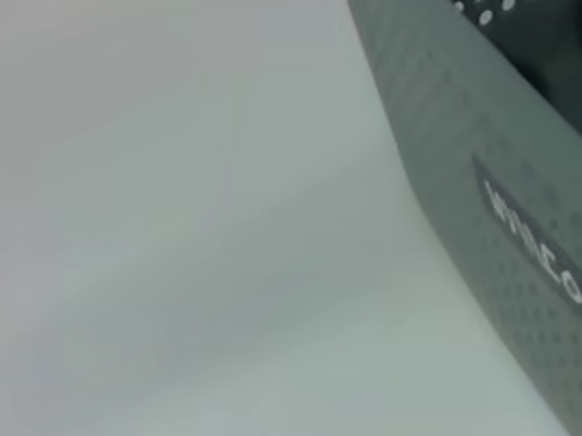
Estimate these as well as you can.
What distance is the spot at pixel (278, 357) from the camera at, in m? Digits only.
0.447

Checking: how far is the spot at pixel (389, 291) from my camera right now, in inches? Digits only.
17.8

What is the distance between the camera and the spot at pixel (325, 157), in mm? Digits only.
509

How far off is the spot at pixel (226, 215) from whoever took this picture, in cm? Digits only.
50.4

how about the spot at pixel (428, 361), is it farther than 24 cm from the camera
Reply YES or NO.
YES

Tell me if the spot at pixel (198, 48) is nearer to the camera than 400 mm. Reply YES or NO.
NO

